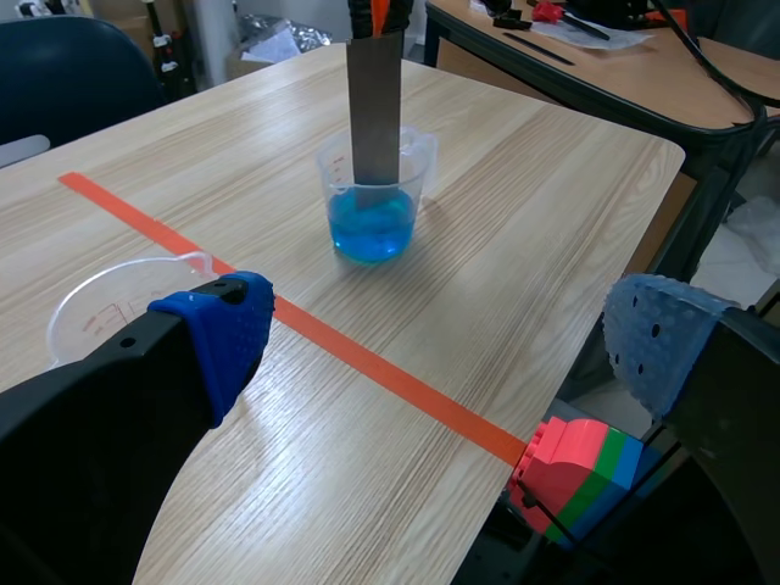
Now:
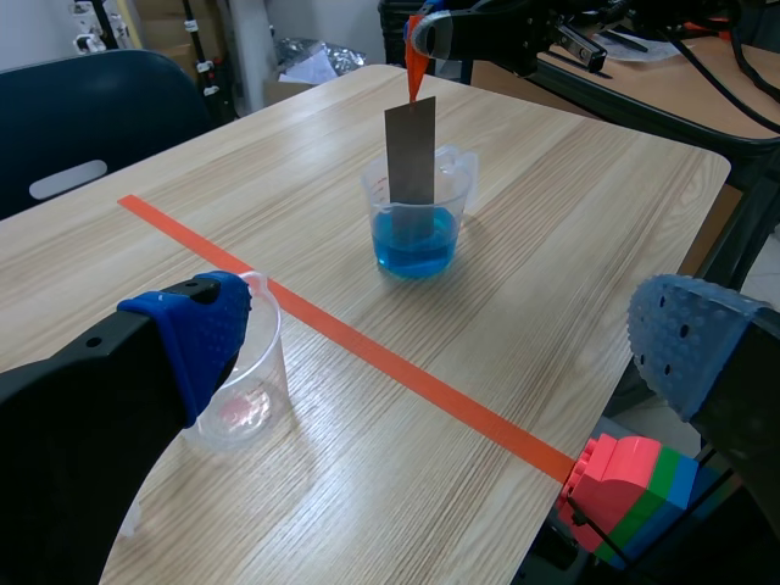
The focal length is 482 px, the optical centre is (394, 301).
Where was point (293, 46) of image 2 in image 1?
[256, 23]
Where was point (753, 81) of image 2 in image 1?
[709, 72]
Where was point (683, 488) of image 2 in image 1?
[627, 468]
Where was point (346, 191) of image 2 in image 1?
[304, 173]
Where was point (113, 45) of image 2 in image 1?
[60, 12]
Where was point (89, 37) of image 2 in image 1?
[34, 3]
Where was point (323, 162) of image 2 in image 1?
[281, 142]
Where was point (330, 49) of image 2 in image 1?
[296, 28]
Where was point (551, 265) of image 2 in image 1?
[509, 249]
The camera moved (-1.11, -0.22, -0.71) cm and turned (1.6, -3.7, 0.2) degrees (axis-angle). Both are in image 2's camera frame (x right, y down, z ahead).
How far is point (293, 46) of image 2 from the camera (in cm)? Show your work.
Match in image 1: (256, 23)
Lens distortion: small
Corrected for the turn = (256, 23) rotated by (-1.6, 3.7, -0.2) degrees = (290, 45)
Disparity in x = 290 - 293 = -3 px, too small to triangulate
Depth by eye: about 233.1 cm
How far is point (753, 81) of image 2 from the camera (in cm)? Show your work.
Match in image 1: (709, 72)
Lens distortion: small
Corrected for the turn = (709, 72) rotated by (-1.6, 3.7, -0.2) degrees = (750, 77)
Disparity in y = 77 - 81 = -4 px, too small to triangulate
Depth by eye: about 76.6 cm
